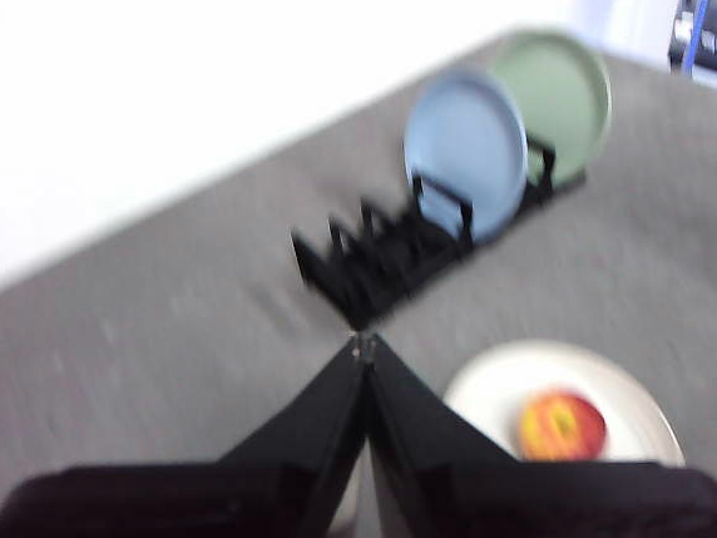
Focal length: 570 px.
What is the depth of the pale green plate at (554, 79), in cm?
76.4
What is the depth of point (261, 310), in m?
0.690
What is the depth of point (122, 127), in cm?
78.8
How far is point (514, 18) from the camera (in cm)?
118.2
